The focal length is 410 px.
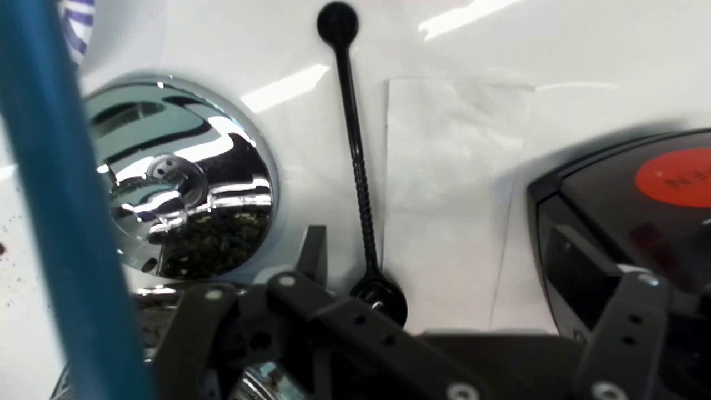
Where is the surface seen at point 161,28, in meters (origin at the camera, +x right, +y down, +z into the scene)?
(-0.105, -0.092, 0.216)

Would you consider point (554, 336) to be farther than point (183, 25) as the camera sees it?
No

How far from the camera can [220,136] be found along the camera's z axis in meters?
0.231

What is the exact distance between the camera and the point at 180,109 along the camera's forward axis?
224 millimetres

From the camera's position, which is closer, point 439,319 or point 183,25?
point 183,25

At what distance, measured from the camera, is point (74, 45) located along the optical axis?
186 millimetres

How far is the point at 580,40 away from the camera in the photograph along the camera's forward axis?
8.51 inches

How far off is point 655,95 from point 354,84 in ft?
0.555

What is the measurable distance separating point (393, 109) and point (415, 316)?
0.156 metres

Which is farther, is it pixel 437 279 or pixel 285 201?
pixel 437 279

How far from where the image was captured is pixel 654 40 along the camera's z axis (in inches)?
8.49

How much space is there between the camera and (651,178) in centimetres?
18.5

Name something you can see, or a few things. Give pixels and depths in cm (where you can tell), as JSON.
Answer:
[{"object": "blue cable", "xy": [61, 194]}, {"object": "paper slip", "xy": [455, 183], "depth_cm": 25.4}, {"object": "black spoon", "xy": [357, 161], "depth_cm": 24.3}, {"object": "shiny lid", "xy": [184, 138], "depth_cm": 23.2}]

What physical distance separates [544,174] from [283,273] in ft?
0.629

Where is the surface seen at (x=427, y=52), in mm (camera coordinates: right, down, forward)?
(37, -80, 220)

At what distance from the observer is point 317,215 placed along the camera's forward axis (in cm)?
26.6

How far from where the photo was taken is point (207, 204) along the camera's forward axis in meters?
0.246

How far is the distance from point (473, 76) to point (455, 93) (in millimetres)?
13
